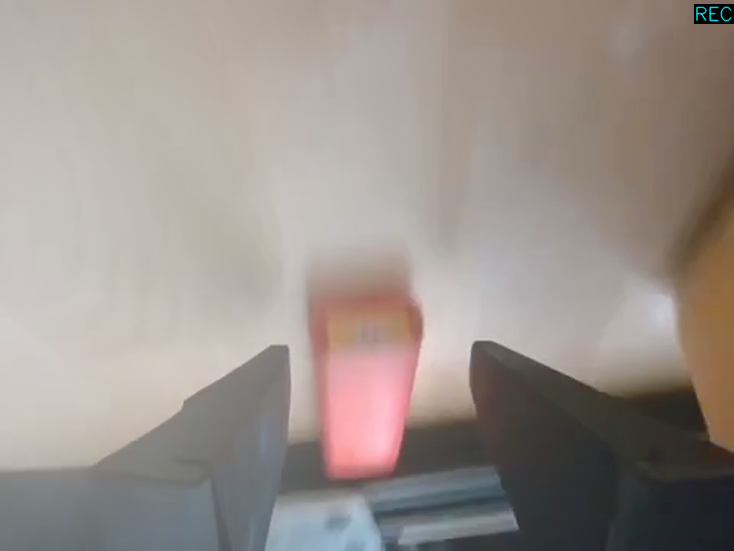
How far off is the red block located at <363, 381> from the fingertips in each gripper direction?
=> Left: 0.4 cm, down: 0.6 cm, forward: 0.0 cm
